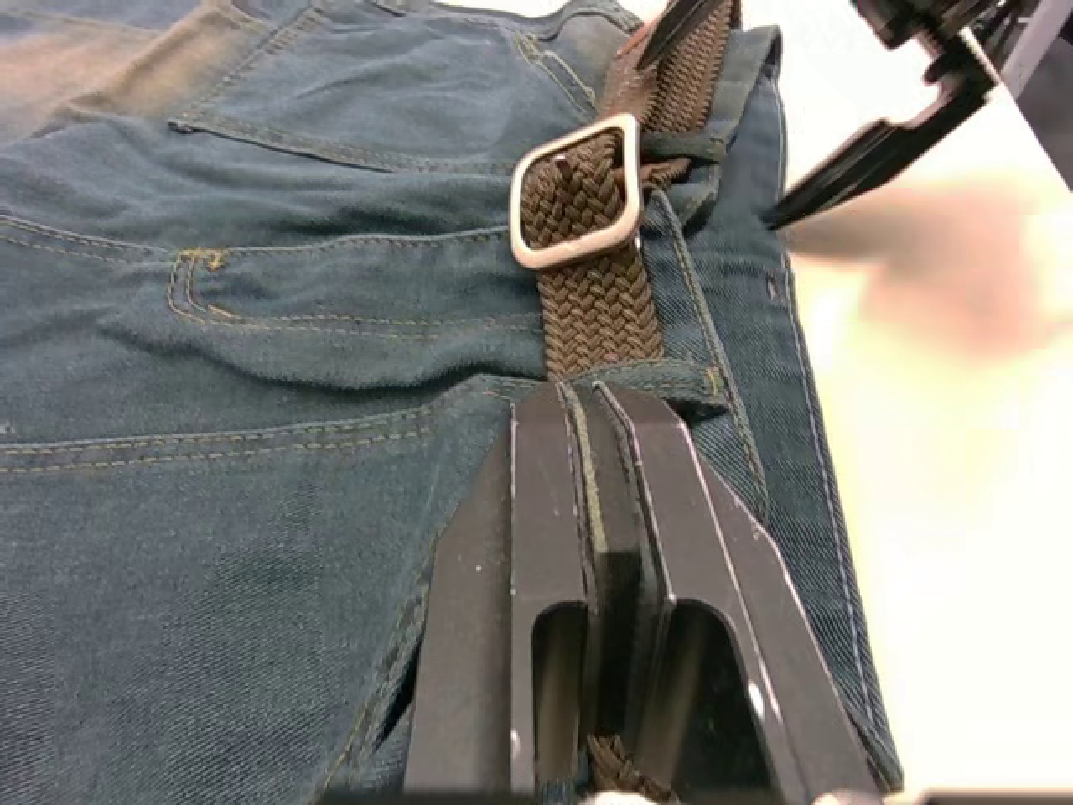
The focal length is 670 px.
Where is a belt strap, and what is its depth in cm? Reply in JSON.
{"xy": [597, 306], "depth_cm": 19.9}
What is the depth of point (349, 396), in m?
0.200
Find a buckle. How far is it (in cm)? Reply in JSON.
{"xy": [597, 242], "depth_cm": 20.1}
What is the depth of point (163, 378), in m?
0.208
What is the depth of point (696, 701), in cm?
6.0
